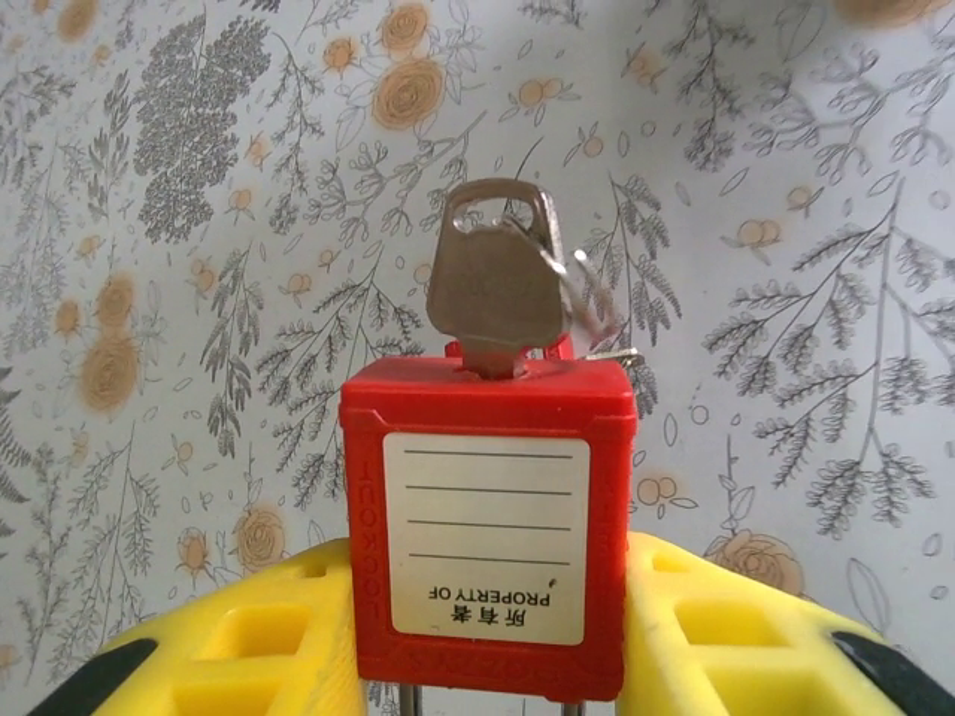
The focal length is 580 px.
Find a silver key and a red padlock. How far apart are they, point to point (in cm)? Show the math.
Silver key: pixel (494, 293), depth ≈ 7.7 cm
Red padlock: pixel (488, 516), depth ≈ 7.5 cm
Gap across the image ≈ 2.9 cm
Depth gap = 7.7 - 7.5 = 0.2 cm
Straight-line distance = sqrt(gap across the image^2 + depth gap^2) = sqrt(2.9^2 + 0.2^2) = 2.9 cm
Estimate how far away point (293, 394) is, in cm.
26.8
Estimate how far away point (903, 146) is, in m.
0.198
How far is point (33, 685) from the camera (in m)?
0.286
